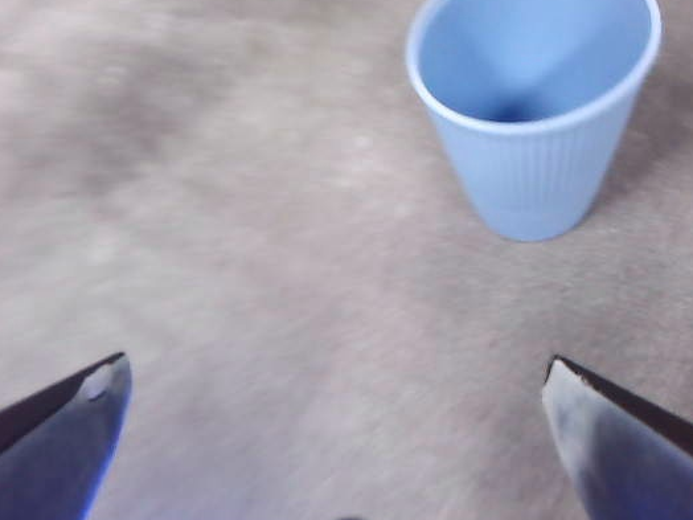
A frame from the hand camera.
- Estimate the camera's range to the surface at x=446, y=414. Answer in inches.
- 10.4 in.
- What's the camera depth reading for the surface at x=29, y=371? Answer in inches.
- 13.3 in.
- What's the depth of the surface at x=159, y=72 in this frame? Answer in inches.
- 16.3 in.
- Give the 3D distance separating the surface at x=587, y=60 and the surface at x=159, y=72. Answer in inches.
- 11.5 in.
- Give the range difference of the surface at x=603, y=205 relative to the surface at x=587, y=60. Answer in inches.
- 1.7 in.
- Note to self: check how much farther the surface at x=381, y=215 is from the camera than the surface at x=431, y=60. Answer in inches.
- 3.4 in.
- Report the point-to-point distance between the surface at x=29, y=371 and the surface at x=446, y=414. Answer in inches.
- 9.2 in.
